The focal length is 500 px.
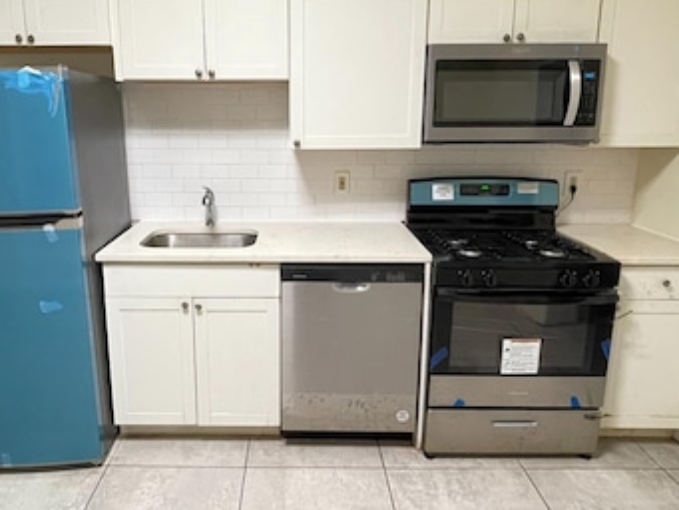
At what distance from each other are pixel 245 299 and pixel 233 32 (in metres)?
1.22

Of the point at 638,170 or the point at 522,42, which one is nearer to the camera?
the point at 522,42

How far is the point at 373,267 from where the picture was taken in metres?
2.23

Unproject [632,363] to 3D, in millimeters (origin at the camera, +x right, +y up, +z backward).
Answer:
(1315, -474, -2446)

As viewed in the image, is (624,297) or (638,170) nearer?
(624,297)

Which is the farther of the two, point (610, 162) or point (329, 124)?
point (610, 162)

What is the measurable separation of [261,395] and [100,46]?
1821 mm

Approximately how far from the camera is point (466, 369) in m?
2.33

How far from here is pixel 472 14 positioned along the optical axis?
222 centimetres

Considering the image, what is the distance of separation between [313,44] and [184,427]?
1.93 metres

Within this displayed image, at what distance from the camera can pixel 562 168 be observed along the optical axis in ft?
9.18

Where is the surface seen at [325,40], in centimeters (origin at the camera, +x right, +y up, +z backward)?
(-8, 99, -221)

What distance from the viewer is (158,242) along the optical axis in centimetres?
256

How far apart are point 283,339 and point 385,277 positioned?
0.54 m

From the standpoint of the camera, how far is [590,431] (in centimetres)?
243

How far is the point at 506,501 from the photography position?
2.21m

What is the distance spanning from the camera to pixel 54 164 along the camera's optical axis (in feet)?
6.05

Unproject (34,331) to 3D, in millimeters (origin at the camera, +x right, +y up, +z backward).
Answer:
(-1298, -313, -2044)

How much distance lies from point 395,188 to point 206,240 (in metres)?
1.07

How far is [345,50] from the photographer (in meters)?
2.23

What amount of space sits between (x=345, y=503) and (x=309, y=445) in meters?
0.39
